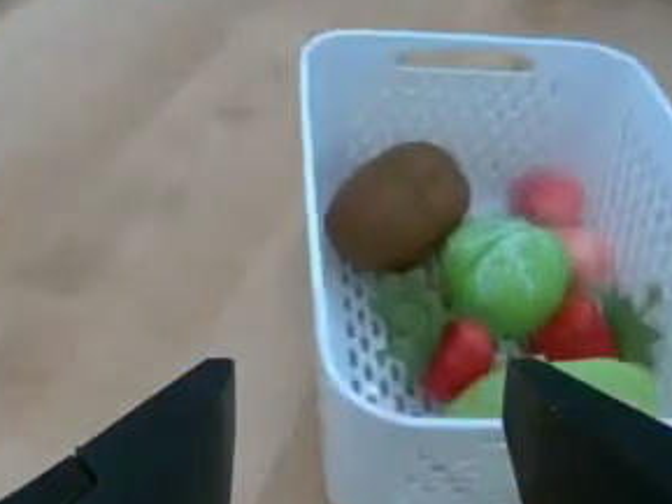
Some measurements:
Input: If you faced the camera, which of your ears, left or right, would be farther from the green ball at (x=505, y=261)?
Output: Right
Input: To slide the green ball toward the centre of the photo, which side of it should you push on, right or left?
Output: Right
